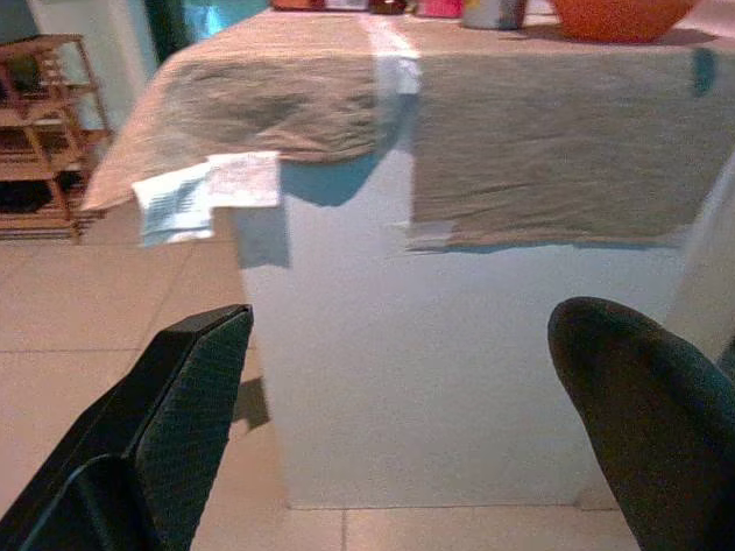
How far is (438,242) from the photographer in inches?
20.61

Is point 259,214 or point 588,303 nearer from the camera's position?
point 588,303

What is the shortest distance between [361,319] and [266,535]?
1.552 ft

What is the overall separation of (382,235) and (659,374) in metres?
0.453

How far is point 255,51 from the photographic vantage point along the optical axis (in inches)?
15.97

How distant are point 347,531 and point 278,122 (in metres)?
0.697

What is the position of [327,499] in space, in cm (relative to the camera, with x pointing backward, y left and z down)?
(-84.8, 7.1, 40.0)

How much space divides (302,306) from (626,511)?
0.517 metres

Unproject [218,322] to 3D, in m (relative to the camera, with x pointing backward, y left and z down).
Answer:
(-0.089, 0.028, 0.009)

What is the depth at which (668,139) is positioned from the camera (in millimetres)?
447

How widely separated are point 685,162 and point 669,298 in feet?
0.624

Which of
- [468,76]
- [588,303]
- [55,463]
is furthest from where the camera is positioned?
[468,76]

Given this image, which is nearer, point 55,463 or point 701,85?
point 55,463

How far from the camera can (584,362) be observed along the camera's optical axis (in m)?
0.092

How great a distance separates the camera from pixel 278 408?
0.700m

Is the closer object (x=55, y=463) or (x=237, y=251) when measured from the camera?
(x=55, y=463)

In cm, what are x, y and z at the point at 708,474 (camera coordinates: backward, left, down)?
(-6.0, -4.4, 2.6)

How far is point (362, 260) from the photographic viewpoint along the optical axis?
1.768ft

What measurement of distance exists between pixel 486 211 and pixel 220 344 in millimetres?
443

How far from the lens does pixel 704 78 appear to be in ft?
1.361

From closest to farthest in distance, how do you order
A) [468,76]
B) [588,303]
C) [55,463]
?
1. [55,463]
2. [588,303]
3. [468,76]

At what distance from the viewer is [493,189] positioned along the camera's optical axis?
480 mm

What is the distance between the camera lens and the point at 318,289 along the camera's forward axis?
22.18 inches
